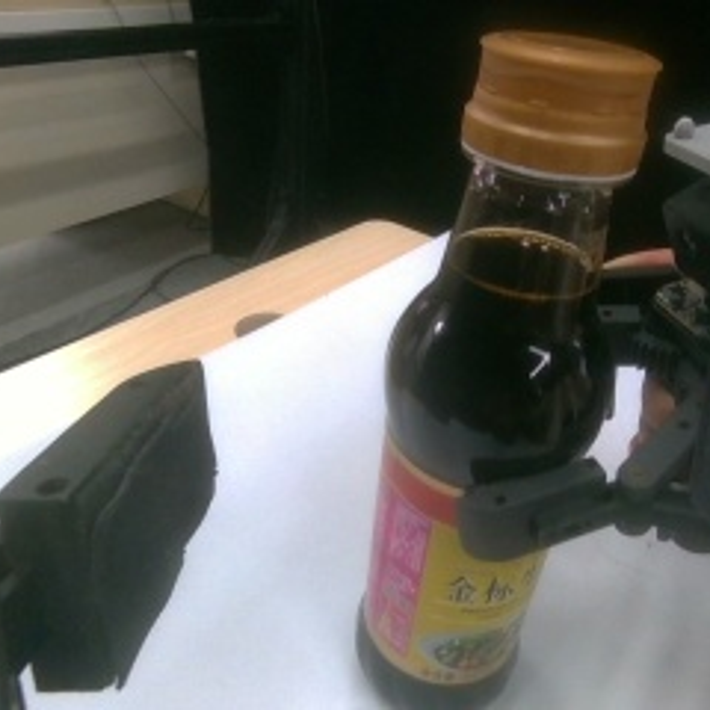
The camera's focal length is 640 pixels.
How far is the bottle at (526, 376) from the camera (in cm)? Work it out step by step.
True span ≈ 6.1 cm
Edge pixels: (387, 357), (610, 389)
Span in pixels = √((610 − 387)² + (389 − 357)²) = 225 px
Distance = focal length × true span / span in pixels = 640 × 6.1 / 225 = 17.4 cm
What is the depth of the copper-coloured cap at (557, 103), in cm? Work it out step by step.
True span ≈ 3.7 cm
Edge pixels: (475, 88), (643, 119)
Span in pixels = √((643 − 475)² + (119 − 88)²) = 171 px
Distance = focal length × true span / span in pixels = 640 × 3.7 / 171 = 13.8 cm
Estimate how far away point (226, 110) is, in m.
1.511
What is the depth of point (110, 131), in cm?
158.7
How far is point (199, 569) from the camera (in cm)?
30.2
